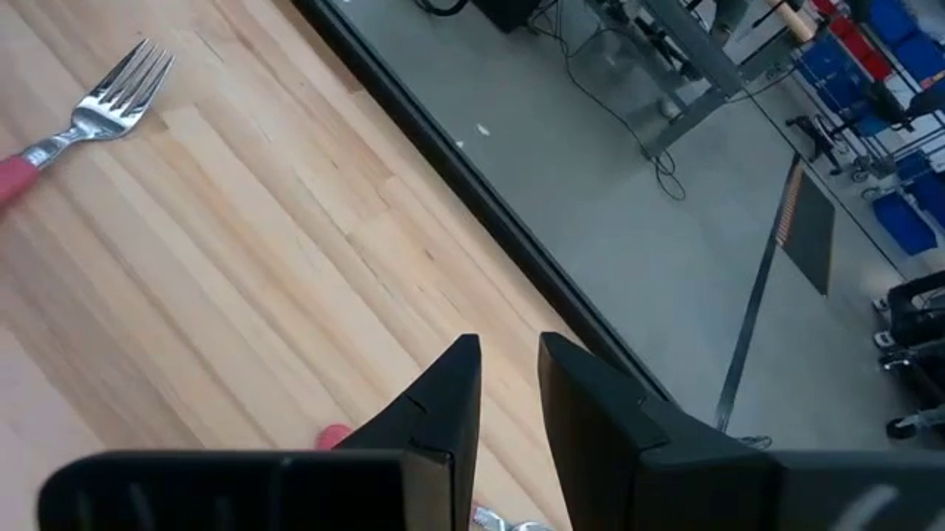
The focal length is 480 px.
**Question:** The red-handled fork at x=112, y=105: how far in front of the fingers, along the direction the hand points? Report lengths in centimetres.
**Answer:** 19.5 cm more.

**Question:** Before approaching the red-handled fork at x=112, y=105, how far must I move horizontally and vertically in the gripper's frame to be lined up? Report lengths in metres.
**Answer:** Move the gripper 0.218 m left and 0.048 m up.

